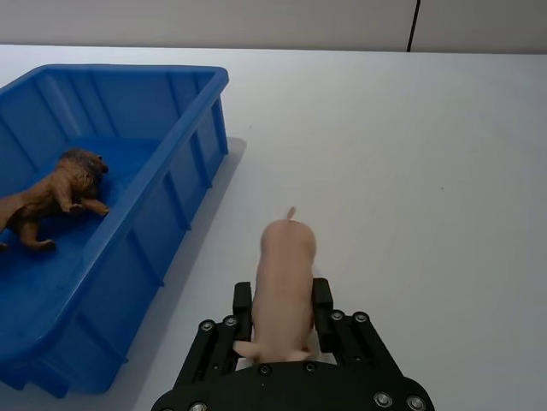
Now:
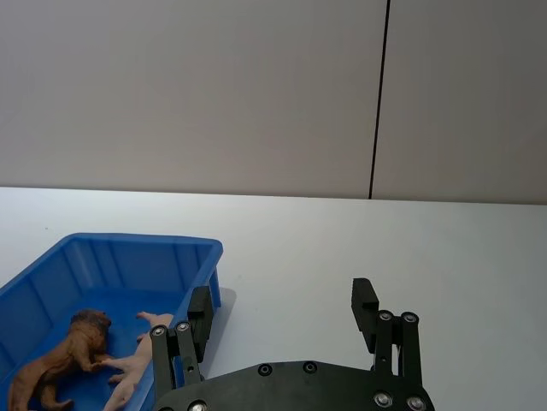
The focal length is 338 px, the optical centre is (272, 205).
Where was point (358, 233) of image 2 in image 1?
[393, 86]
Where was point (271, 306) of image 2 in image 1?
[287, 156]
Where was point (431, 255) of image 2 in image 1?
[482, 108]
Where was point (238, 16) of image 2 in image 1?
out of view
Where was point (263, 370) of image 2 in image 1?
on the gripper
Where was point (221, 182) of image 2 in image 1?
[229, 34]
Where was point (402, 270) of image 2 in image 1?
[447, 123]
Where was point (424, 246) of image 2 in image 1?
[474, 99]
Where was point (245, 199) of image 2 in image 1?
[258, 53]
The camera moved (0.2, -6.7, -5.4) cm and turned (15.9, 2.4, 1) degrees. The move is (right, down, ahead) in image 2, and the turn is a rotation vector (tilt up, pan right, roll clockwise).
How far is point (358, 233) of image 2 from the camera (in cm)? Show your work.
In image 1: (393, 86)
Lens distortion: small
Without the rotation = (393, 86) rotated by (-15.9, -2.4, -1) degrees = (370, 183)
Disparity in y = 183 − 233 = -50 px
Pixels from centre = 183 − 205 = -22 px
Depth = (focal length × move down − pixels from centre × move ahead) ÷ disparity = (338 × (-6.7) − (-22) × (-5.4)) ÷ (-50) = (-2264.6 − 118.8) ÷ (-50) = -2383.4 ÷ (-50) = 47.7 cm
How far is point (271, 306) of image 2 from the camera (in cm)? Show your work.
In image 1: (287, 156)
Lens distortion: small
Without the rotation = (287, 156) rotated by (-15.9, -2.4, -1) degrees = (273, 250)
Disparity in y = 250 − 306 = -56 px
Pixels from centre = 250 − 205 = 45 px
Depth = (focal length × move down − pixels from centre × move ahead) ÷ disparity = (338 × (-6.7) − 45 × (-5.4)) ÷ (-56) = (-2264.6 − (-243)) ÷ (-56) = -2021.6 ÷ (-56) = 36.1 cm
